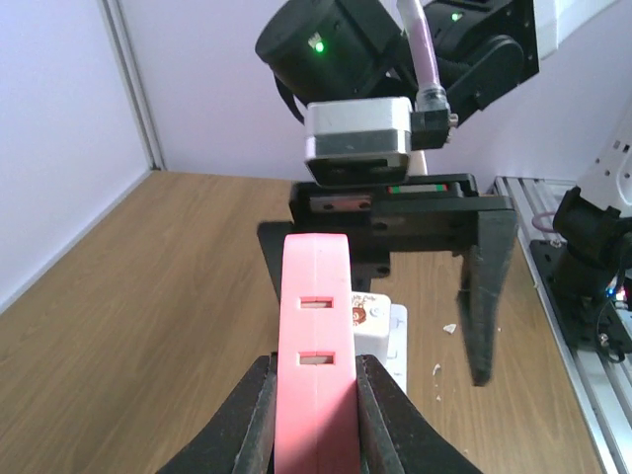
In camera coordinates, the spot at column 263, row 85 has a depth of 0.729 metres.
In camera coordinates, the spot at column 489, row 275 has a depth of 0.181 metres.
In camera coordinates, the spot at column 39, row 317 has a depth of 0.503 metres.
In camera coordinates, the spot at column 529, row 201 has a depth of 0.693 metres.
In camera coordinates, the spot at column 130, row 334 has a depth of 0.480 metres.
